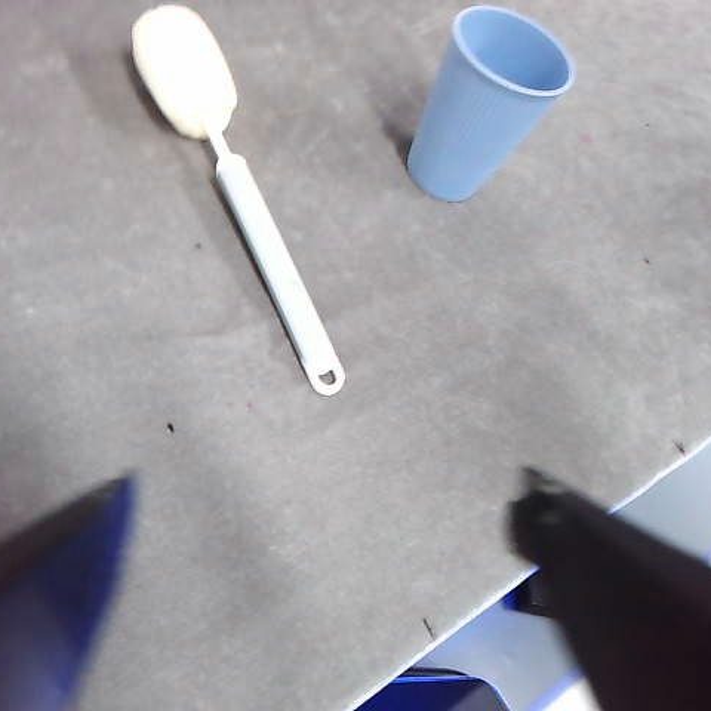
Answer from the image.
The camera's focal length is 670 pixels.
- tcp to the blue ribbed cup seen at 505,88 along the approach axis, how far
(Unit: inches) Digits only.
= 12.7
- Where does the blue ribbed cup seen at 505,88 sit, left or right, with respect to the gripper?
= right
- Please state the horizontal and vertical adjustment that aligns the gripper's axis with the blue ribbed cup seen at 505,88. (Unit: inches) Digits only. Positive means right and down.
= (4.1, -3.1)
